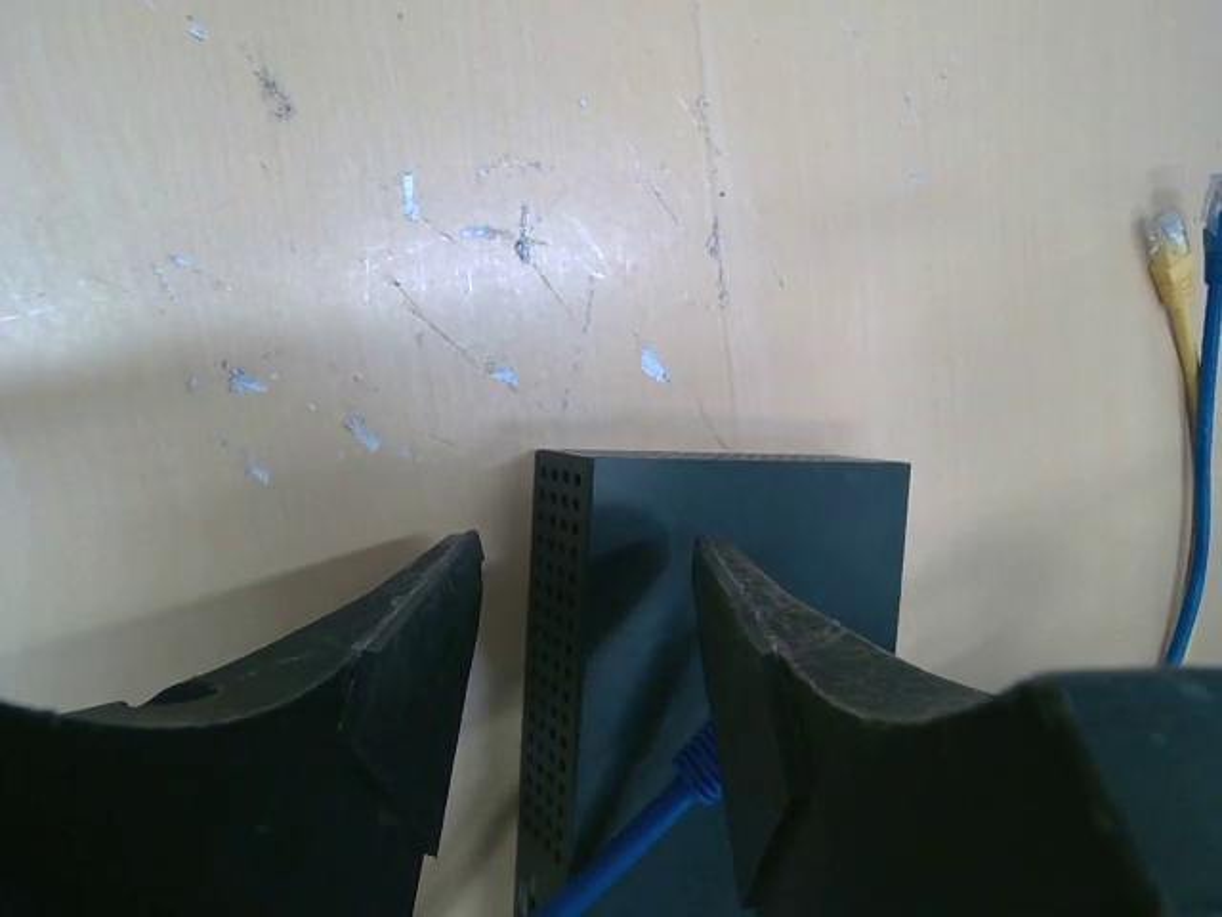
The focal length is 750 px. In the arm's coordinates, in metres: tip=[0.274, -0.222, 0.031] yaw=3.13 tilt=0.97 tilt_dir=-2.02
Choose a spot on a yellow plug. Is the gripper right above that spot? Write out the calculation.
Yellow plug: pixel (1173, 266)
Going straight down, the gripper lands at: (587, 550)
Error right in the picture ~ 0.289 m
Error up in the picture ~ 0.092 m
Picture right, in the arm's axes = (cos(yaw), sin(yaw)) = (cos(3.13), sin(3.13)) = (-1.000, 0.012)
Picture up, in the arm's axes = (-sin(yaw), cos(yaw)) = (-0.012, -1.000)
Move = error right * picture right + error up * picture up = 0.289 * (-1.000, 0.012) + 0.092 * (-0.012, -1.000) = (-0.290, -0.089) m
New position = tip + move = (0.274, -0.222) + (-0.290, -0.089) = (-0.016, -0.311) m
Distance to move = sqrt((-0.290)**2 + (-0.089)**2) = 0.303 m
Lined up (within 0.02 m)? 0.303 >= 0.02, so no
